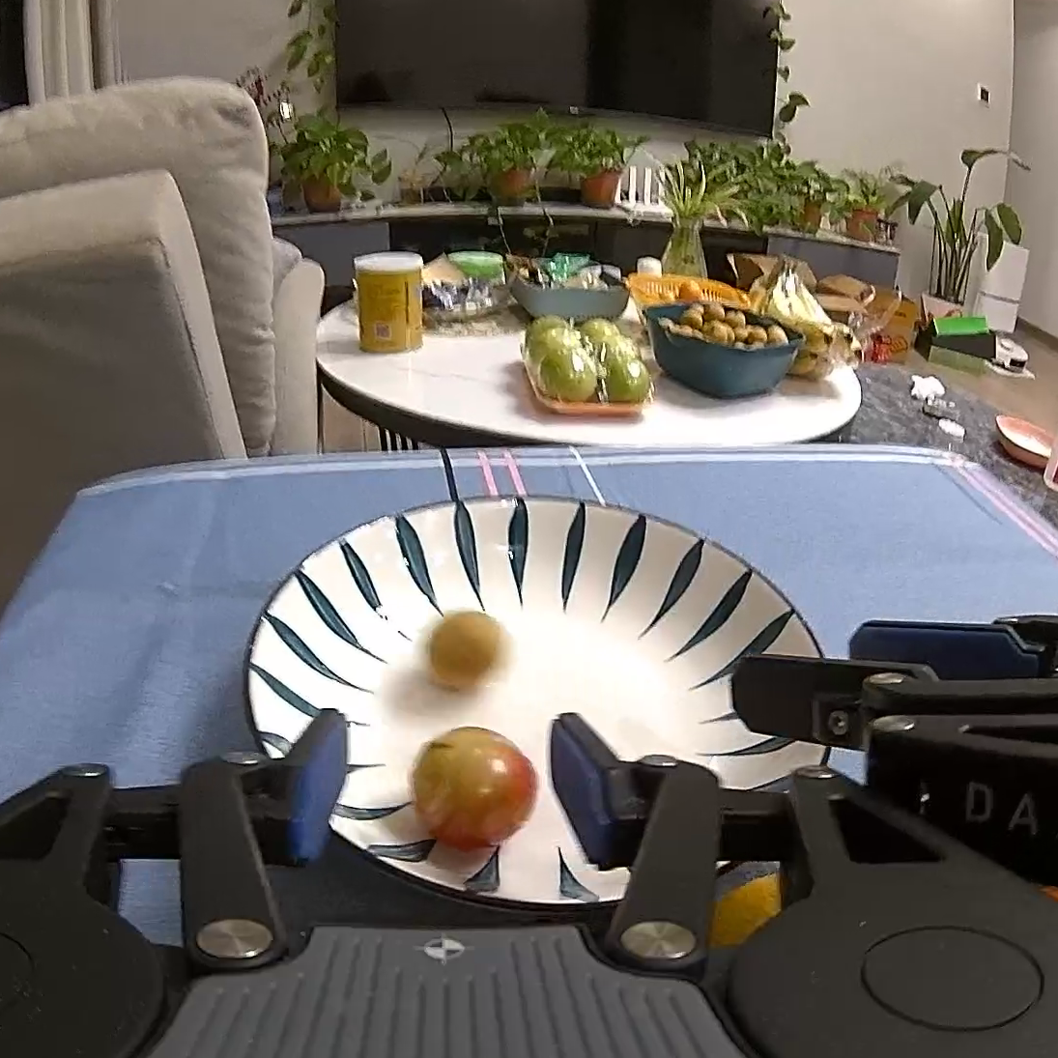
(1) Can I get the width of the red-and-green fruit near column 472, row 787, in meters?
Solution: approx. 0.033 m
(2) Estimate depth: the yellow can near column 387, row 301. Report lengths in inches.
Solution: approx. 34.2 in
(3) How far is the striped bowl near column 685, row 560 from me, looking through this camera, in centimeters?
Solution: approx. 26.9 cm
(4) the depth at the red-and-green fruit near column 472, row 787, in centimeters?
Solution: approx. 17.7 cm
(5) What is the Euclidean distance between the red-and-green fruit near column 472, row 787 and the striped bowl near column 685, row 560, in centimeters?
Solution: approx. 13.9 cm
